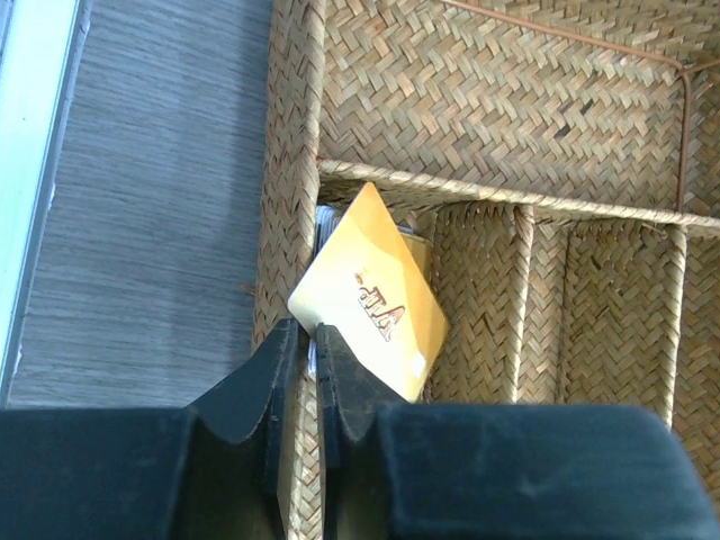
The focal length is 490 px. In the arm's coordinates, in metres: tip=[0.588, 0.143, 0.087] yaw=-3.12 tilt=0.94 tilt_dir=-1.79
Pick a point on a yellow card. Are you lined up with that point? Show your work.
Yellow card: at (363, 293)
Where the gripper would land if lowered straight down: (258, 318)
Error right in the picture ≈ 0.025 m
Error up in the picture ≈ 0.011 m
Picture right, in the arm's axes = (cos(yaw), sin(yaw)) = (cos(-3.12), sin(-3.12)) = (-1.000, -0.022)
Picture up, in the arm's axes = (-sin(yaw), cos(yaw)) = (0.022, -1.000)
Move = error right × picture right + error up × picture up = 0.025 × (-1.000, -0.022) + 0.011 × (0.022, -1.000) = (-0.025, -0.012) m
New position = tip + move = (0.588, 0.143) + (-0.025, -0.012) = (0.563, 0.131) m
Length of the move = √((-0.025)² + (-0.012)²) = 0.028 m
Lined up (within 0.02 m)? 0.028 ≥ 0.02, so no
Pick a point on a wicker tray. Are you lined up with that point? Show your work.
Wicker tray: at (595, 115)
Where the gripper would land if lowered straight down: (258, 318)
Error right in the picture ≈ 0.188 m
Error up in the picture ≈ 0.108 m
Picture right, in the arm's axes = (cos(yaw), sin(yaw)) = (cos(-3.12), sin(-3.12)) = (-1.000, -0.022)
Picture up, in the arm's axes = (-sin(yaw), cos(yaw)) = (0.022, -1.000)
Move = error right × picture right + error up × picture up = 0.188 × (-1.000, -0.022) + 0.108 × (0.022, -1.000) = (-0.186, -0.112) m
New position = tip + move = (0.588, 0.143) + (-0.186, -0.112) = (0.402, 0.031) m
Length of the move = √((-0.186)² + (-0.112)²) = 0.217 m
Lined up (within 0.02 m)? 0.217 ≥ 0.02, so no
